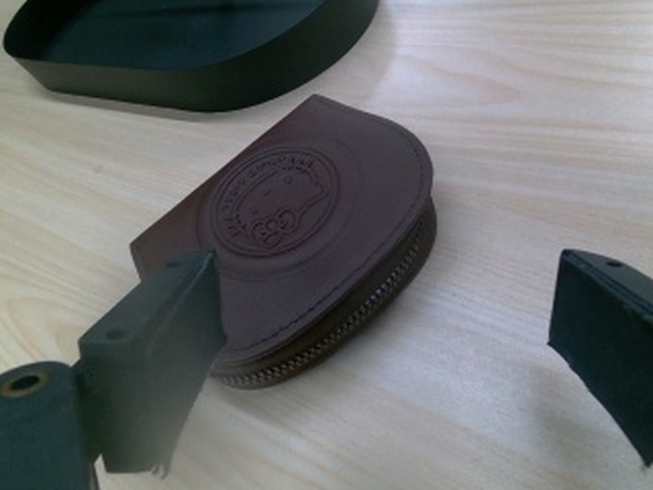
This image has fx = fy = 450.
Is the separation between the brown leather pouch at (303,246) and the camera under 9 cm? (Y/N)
N.
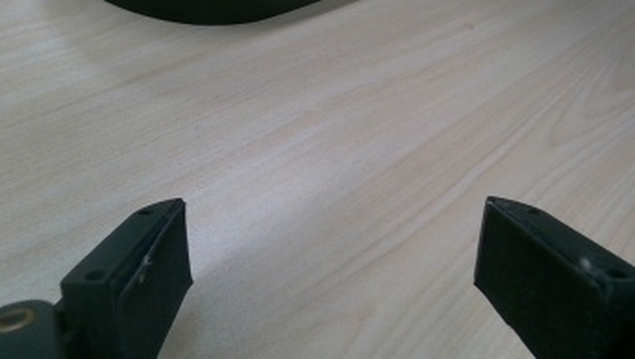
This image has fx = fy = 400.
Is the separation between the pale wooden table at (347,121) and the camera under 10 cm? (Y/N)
N.
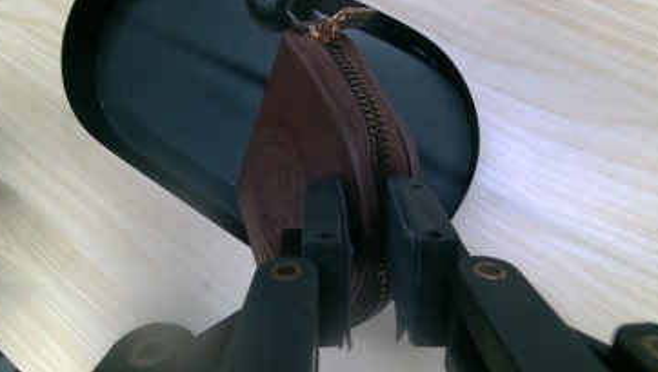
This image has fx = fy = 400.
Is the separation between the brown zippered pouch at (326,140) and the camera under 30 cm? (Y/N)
Y.
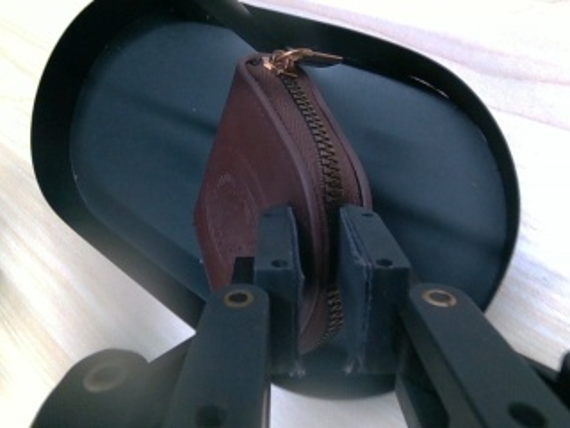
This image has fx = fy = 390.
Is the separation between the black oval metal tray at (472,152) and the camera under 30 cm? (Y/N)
Y.
